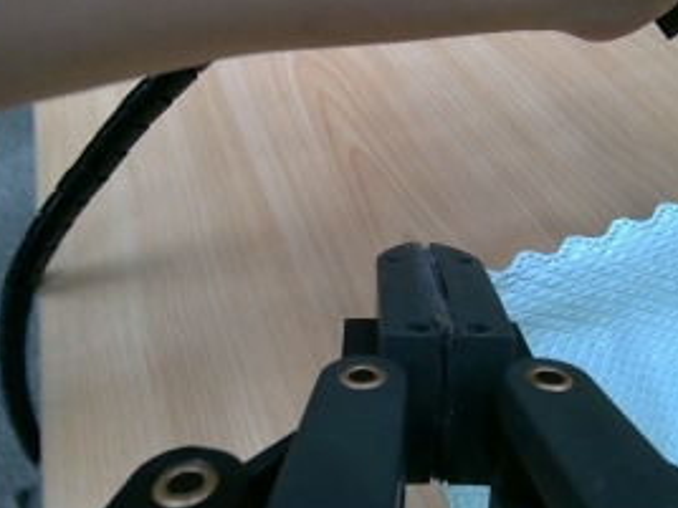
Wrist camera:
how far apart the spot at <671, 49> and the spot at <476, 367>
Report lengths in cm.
32.1
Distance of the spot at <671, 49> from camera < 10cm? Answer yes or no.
no
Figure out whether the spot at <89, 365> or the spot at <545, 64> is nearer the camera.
spot at <89, 365>
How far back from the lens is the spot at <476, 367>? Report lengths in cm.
7.6
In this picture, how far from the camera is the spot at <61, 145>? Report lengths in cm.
26.4
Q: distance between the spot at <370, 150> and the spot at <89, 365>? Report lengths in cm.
14.7
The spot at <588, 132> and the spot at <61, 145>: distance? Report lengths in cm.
24.8
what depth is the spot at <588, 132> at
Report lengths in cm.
26.1
